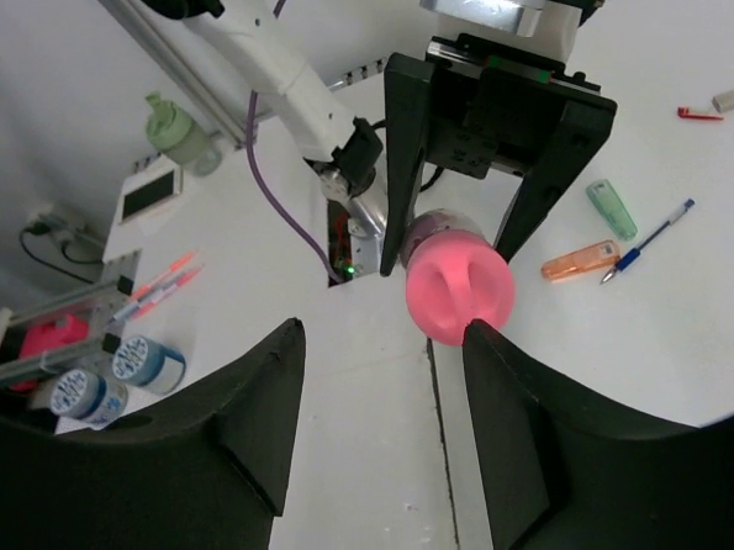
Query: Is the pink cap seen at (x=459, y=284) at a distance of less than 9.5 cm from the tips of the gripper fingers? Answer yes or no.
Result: yes
